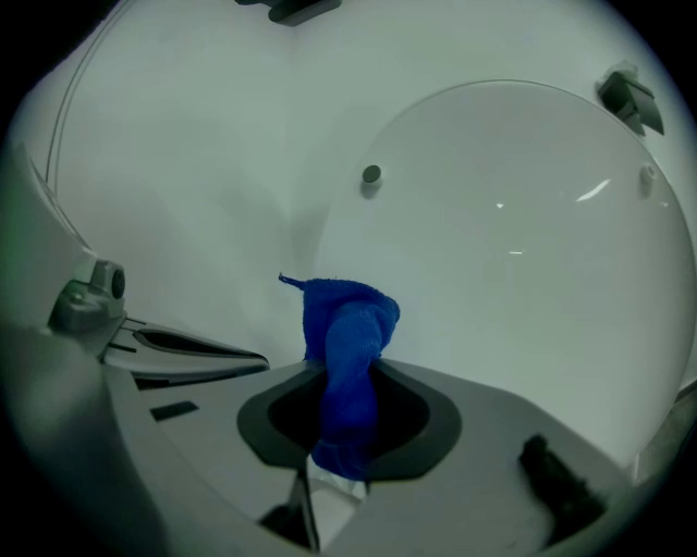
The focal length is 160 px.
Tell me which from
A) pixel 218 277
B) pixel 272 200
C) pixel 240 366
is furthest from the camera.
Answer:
pixel 272 200

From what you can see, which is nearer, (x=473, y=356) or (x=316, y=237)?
(x=473, y=356)

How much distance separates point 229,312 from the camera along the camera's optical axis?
0.398 meters

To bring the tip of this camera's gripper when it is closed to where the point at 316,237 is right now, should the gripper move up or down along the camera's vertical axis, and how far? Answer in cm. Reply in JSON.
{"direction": "up", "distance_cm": 18.4}

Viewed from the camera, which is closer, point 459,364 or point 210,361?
point 210,361

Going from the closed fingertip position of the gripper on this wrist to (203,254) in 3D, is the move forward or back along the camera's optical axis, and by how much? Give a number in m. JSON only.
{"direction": "forward", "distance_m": 0.234}

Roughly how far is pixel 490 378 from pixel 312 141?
27.56 inches

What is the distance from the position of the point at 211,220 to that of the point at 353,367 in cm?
51.0

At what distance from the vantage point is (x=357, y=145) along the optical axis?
0.389 metres

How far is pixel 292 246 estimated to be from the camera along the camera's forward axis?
584mm

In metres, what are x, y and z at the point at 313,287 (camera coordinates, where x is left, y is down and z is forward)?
(0.028, 0.007, 0.118)

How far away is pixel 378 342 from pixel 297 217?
1.828 ft

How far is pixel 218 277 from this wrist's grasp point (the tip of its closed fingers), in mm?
449

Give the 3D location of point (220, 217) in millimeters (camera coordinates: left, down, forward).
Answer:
(365, -169, 373)

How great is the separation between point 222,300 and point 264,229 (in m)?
0.256

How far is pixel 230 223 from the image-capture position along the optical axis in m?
0.398

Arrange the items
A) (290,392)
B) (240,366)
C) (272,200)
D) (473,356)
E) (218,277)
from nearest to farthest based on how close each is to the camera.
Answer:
(290,392), (240,366), (473,356), (218,277), (272,200)

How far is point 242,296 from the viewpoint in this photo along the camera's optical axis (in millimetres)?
434

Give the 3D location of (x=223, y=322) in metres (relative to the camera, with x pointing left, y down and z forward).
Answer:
(0.356, 0.126, 0.383)

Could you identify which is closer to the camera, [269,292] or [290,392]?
[290,392]

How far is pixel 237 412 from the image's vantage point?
1.54 inches

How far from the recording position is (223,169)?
358 millimetres

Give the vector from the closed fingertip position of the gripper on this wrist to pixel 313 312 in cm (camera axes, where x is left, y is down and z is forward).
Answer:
(2.1, -2.7, 1.0)

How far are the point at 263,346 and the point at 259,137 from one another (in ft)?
2.366

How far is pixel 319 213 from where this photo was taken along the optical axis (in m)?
0.497

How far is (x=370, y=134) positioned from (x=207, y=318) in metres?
0.661

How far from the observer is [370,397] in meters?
0.080
